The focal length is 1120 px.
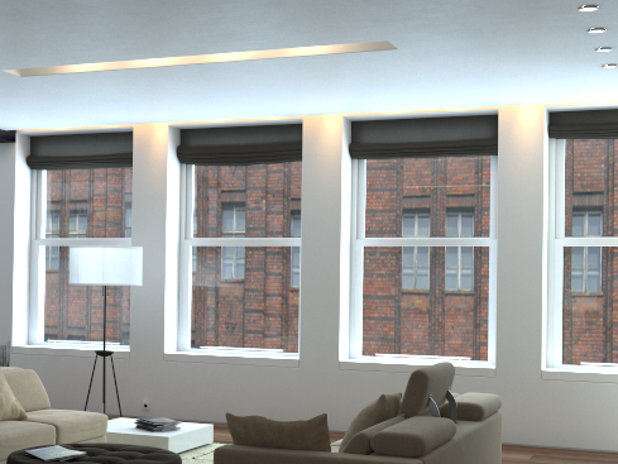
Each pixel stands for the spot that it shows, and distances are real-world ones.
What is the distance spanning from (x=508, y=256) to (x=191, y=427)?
128 inches

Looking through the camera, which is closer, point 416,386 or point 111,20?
point 416,386

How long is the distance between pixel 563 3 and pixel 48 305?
7.34 meters

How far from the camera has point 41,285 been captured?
1215cm

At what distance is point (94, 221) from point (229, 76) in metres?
3.90

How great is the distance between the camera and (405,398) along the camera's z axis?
6.20 meters

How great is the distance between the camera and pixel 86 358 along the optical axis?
455 inches

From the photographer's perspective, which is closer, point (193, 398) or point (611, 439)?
point (611, 439)

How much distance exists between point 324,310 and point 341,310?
17 centimetres

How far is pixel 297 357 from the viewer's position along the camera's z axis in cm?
1119

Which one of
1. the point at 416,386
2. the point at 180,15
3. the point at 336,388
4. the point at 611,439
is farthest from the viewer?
the point at 336,388

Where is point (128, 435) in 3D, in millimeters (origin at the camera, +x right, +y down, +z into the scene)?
(-1434, 1620, 8784)

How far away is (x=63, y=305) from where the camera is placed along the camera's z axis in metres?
12.1

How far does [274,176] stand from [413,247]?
160 centimetres

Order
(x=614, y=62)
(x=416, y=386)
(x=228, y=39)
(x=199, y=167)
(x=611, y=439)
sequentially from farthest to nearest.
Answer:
(x=199, y=167), (x=611, y=439), (x=614, y=62), (x=228, y=39), (x=416, y=386)

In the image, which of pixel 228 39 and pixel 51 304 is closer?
pixel 228 39

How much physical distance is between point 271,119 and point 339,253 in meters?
1.49

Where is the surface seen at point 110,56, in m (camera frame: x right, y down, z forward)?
(-1.41, -1.25, 7.90)

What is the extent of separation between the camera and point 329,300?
1078 cm

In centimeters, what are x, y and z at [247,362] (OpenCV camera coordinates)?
(-61, 128, 1100)

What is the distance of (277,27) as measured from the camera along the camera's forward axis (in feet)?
23.1

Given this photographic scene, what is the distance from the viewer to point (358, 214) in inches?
437

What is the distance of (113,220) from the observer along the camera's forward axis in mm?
11956
